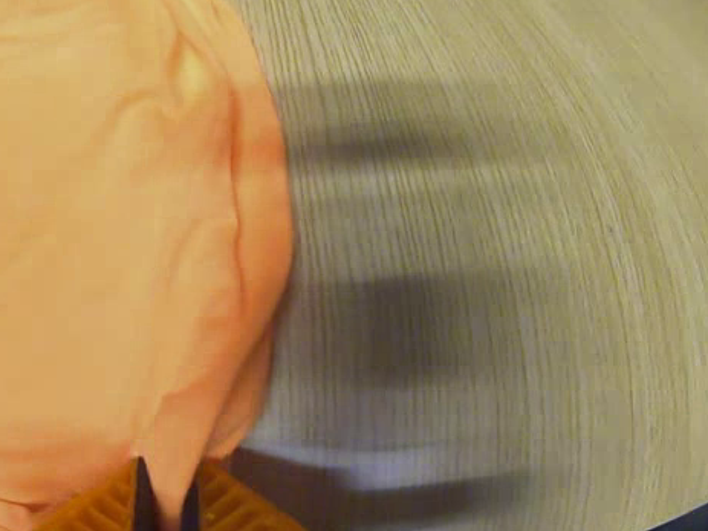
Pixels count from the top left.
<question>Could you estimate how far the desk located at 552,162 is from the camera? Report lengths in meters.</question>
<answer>Roughly 0.197 meters.</answer>
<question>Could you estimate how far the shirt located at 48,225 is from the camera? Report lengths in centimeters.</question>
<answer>Roughly 16.5 centimeters.</answer>
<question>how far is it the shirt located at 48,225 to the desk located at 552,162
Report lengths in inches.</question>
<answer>Roughly 8.4 inches.</answer>
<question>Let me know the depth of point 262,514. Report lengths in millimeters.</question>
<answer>Roughly 105 millimeters.</answer>
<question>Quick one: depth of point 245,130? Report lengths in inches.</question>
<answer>Roughly 7.5 inches.</answer>
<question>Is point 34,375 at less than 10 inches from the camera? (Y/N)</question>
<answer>Y.</answer>
